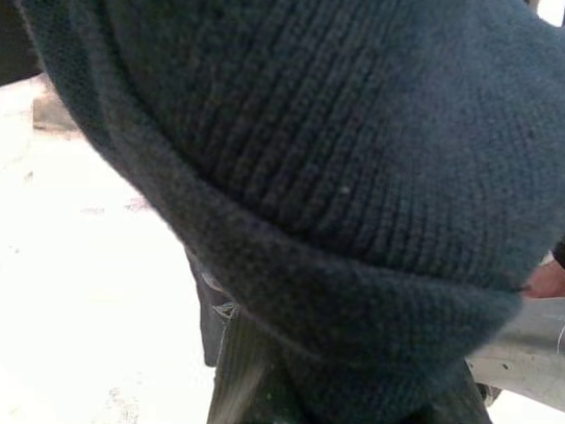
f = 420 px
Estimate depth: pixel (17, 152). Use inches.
35.4 in
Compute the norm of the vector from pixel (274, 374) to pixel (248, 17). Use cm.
5.0 cm
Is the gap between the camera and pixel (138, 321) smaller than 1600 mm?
yes
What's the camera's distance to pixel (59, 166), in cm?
89.5 cm
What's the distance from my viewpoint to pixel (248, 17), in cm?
5.2 cm
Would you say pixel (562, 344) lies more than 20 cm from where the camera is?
yes
